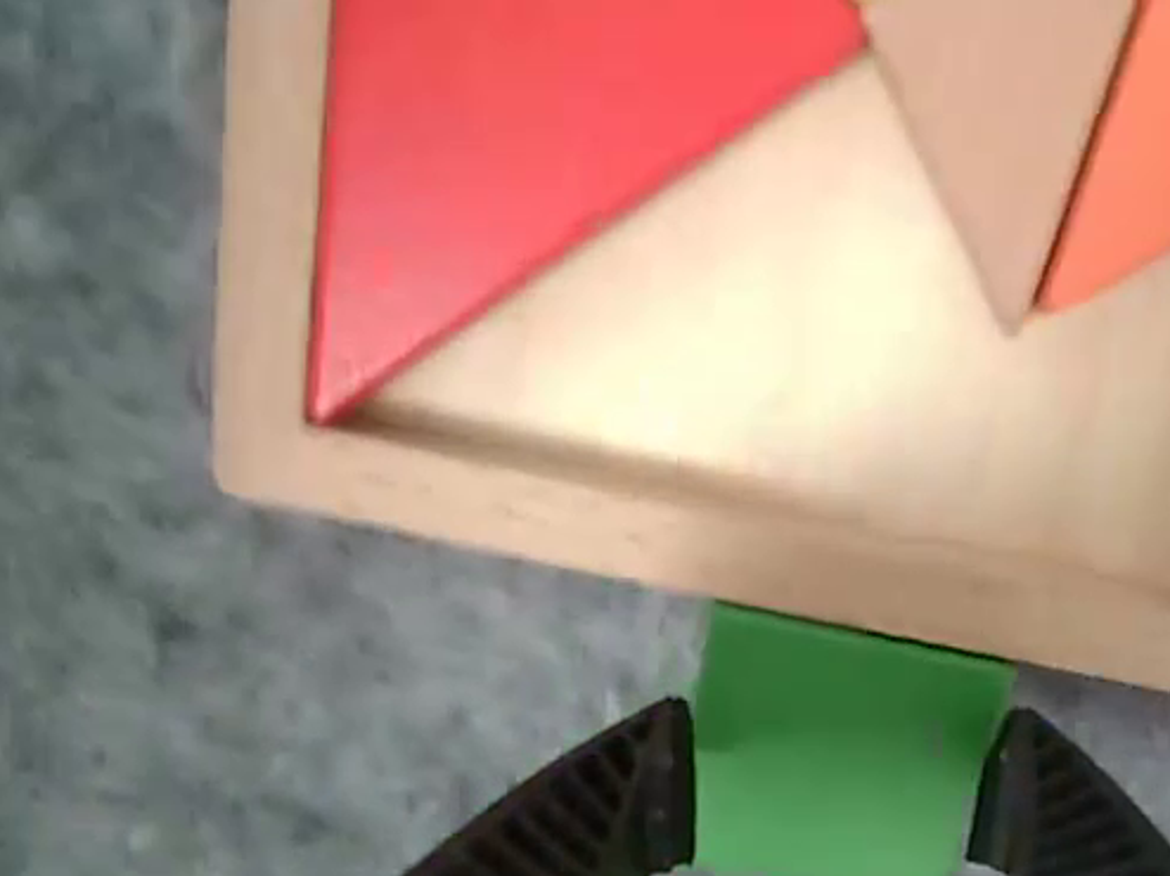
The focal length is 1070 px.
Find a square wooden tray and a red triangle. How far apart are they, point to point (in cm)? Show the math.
Square wooden tray: pixel (761, 401), depth: about 12.4 cm
Red triangle: pixel (498, 129), depth: about 11.3 cm
Offset in the image plane: about 3.8 cm
Depth offset = 12.4 - 11.3 = 1.1 cm
Total distance = sqrt(offset in the image plane^2 + depth offset^2) = sqrt(3.8^2 + 1.1^2) = 4.0 cm
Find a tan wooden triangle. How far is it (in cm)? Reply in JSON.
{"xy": [998, 81], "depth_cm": 10.9}
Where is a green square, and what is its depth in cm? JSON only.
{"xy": [839, 739], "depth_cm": 12.9}
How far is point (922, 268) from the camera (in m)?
0.119
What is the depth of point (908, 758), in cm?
12.9
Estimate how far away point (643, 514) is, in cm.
12.3
